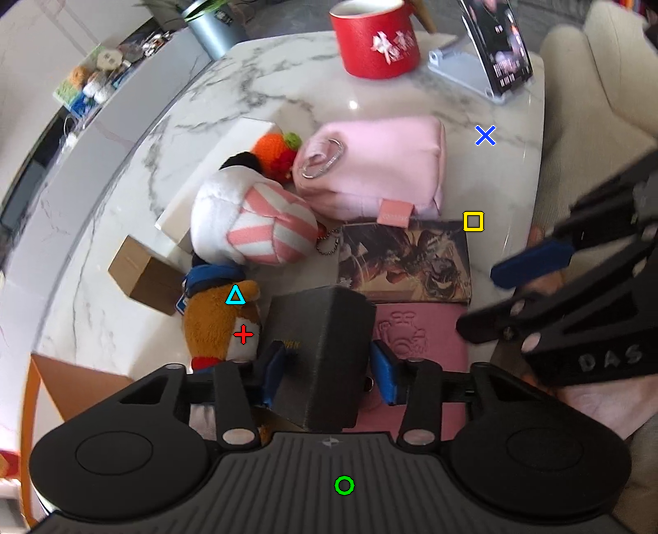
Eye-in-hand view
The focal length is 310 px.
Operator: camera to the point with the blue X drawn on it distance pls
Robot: Roughly 0.236 m.
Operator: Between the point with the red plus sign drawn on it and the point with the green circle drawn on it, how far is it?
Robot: Roughly 0.145 m.
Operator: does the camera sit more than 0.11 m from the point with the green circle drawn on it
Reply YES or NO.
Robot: NO.
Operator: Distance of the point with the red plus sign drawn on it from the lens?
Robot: Roughly 0.181 m.
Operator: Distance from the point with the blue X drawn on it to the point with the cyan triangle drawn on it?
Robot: Roughly 0.251 m.
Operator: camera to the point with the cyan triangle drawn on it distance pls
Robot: Roughly 0.185 m.
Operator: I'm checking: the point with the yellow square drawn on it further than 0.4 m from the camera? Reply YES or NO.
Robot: NO.
